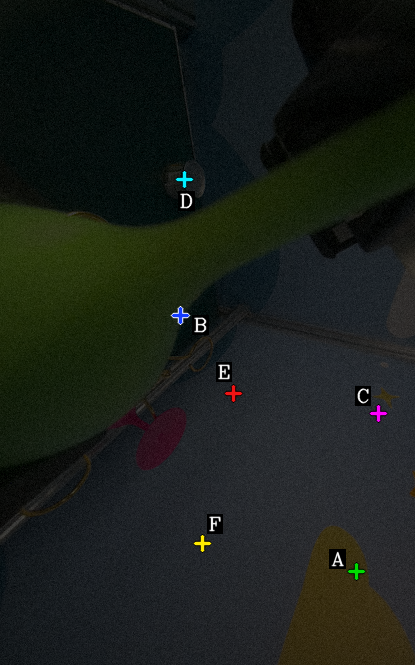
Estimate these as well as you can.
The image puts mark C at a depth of 53.2 centimetres.
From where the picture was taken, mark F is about 38.1 centimetres away.
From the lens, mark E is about 62.2 centimetres away.
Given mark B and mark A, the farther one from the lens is mark A.
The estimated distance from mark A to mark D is 76.0 centimetres.
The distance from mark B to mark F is 46.6 centimetres.
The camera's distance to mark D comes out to 52.3 centimetres.
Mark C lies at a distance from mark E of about 32.1 centimetres.
